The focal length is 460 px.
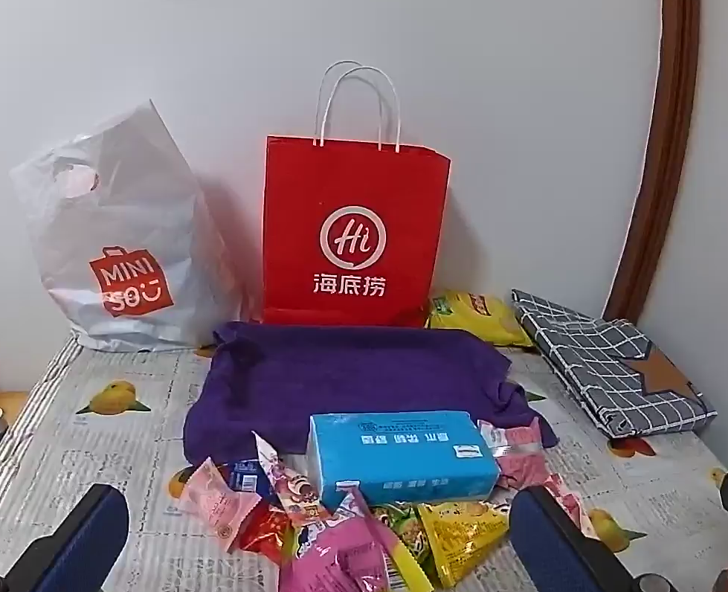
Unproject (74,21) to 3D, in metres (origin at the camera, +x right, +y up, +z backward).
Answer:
(-0.383, 0.407, -0.461)

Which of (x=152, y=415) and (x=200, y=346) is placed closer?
(x=152, y=415)

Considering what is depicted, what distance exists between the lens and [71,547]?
0.07m

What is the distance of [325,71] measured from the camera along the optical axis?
1.898 feet

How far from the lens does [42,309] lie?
2.073ft

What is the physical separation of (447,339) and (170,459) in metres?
0.40

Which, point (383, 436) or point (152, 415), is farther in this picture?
point (152, 415)

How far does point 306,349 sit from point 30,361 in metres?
0.53

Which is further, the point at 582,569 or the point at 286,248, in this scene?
the point at 286,248

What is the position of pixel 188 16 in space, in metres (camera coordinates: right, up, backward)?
(-0.221, 0.388, -0.504)

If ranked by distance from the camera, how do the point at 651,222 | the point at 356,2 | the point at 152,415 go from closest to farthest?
the point at 152,415, the point at 356,2, the point at 651,222

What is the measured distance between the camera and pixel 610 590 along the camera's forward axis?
0.06 metres

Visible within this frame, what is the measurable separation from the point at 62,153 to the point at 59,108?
0.681ft

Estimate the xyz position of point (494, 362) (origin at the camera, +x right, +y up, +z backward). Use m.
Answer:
(0.174, -0.084, -0.588)

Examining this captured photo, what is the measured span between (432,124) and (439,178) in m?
0.13

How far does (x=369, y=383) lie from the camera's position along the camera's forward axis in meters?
0.55

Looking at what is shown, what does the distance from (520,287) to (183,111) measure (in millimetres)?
620

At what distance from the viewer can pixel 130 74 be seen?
52.0cm

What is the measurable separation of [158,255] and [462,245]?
1.530 feet

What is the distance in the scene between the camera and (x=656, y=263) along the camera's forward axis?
0.75 meters

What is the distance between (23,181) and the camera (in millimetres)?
428

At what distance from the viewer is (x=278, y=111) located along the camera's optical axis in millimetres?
591

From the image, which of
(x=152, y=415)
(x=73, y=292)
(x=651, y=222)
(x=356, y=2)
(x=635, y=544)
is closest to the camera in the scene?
(x=635, y=544)
